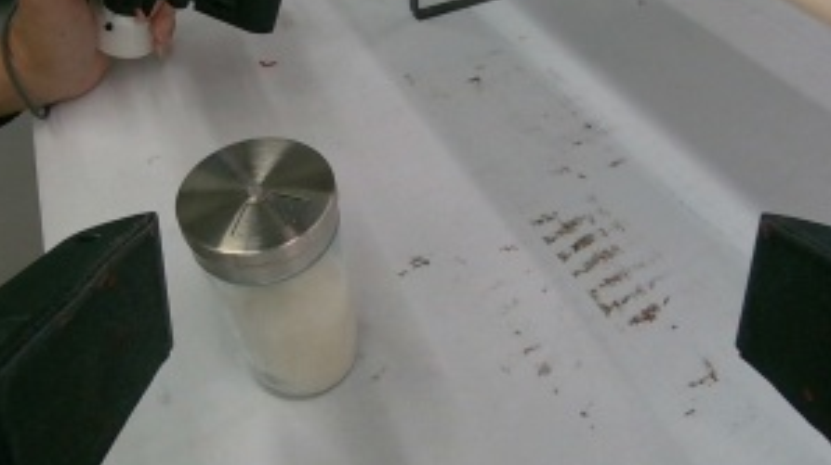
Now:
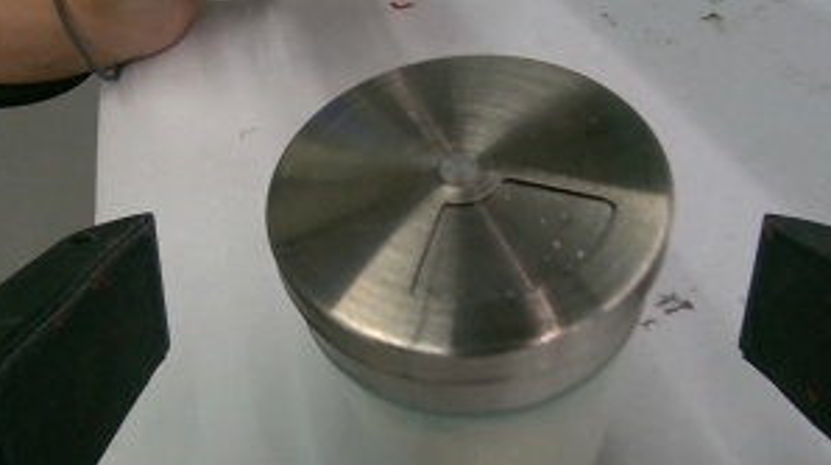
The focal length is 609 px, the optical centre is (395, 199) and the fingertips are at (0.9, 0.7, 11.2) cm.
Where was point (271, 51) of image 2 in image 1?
[170, 97]
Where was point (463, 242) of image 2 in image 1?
[259, 216]
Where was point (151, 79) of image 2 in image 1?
[76, 117]
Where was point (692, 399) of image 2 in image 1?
[420, 313]
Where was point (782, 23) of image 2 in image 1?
[516, 86]
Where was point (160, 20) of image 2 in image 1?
[83, 74]
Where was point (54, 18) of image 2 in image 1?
[3, 74]
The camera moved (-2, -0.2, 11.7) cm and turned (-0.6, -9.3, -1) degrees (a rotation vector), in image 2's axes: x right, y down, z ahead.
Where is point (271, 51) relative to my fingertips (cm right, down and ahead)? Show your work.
Same point in image 1: (170, 97)
Lens distortion: small
Corrected for the turn = (170, 97) rotated by (0.6, 9.3, 1) degrees = (278, 92)
Disparity in y = 92 − 51 = 41 px
Pixels from centre = 92 − 199 = -107 px
Depth = (focal length × move down − pixels from centre × move ahead) ÷ disparity = (609 × (-0.2) − (-107) × 11.7) ÷ 41 = (-121.8 − (-1251.9)) ÷ 41 = 1130.1 ÷ 41 = 27.6 cm
Right of the camera = (x − centre x) × depth ÷ focal length = (271 − 395) × 27.6 ÷ 609 = -5.6 cm
Down from the camera = (y − centre y) × depth ÷ focal length = (51 − 199) × 27.6 ÷ 609 = -6.7 cm
Offset = (right, down, depth) − fingertips = (-5.6, -6.7, 27.6) − (0.9, 0.7, 11.2) = (-6.5, -7.4, 16.4) cm
If I closed now, would that point be between the fingertips? no
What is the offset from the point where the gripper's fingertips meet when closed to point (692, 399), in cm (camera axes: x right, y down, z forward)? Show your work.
Same point in image 1: (420, 313)
Lens distortion: small
Corrected for the turn = (420, 313) rotated by (0.6, 9.3, 1) degrees = (518, 310)
Disparity in x = 518 − 692 = -174 px
Pixels from centre = 518 − 395 = 123 px
Depth = (focal length × move right − pixels from centre × move ahead) ÷ disparity = (609 × (-2) − 123 × 11.7) ÷ (-174) = (-1218 − 1439.1) ÷ (-174) = -2657.1 ÷ (-174) = 15.3 cm
Right of the camera = (x − centre x) × depth ÷ focal length = (692 − 395) × 15.3 ÷ 609 = 7.5 cm
Down from the camera = (y − centre y) × depth ÷ focal length = (399 − 199) × 15.3 ÷ 609 = 5.0 cm
Offset = (right, down, depth) − fingertips = (7.5, 5.0, 15.3) − (0.9, 0.7, 11.2) = (6.6, 4.3, 4.1) cm
If I closed now, would that point be between the fingertips? no
